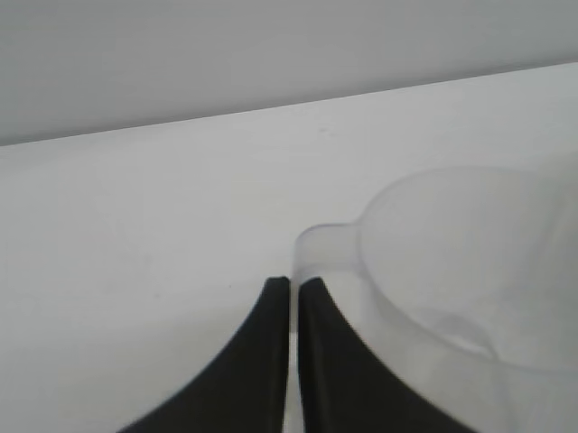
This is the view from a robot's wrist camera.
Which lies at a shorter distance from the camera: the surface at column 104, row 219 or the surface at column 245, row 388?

That's the surface at column 245, row 388.

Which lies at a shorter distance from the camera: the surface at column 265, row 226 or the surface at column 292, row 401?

That's the surface at column 292, row 401.

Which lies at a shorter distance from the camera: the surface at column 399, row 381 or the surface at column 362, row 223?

That's the surface at column 399, row 381.

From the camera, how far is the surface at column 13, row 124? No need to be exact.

0.35 m.

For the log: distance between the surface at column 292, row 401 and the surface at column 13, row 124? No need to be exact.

It's about 0.31 m.

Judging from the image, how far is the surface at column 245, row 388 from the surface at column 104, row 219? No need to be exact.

Roughly 0.22 m in a straight line.

